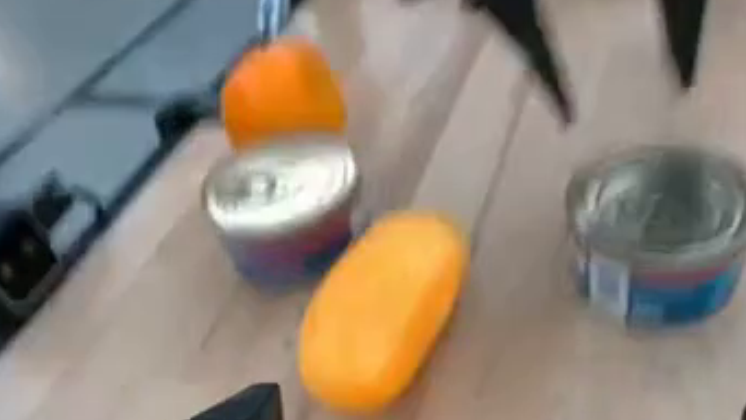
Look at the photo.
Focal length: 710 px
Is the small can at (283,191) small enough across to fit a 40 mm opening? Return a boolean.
false

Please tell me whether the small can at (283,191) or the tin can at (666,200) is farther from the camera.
the small can

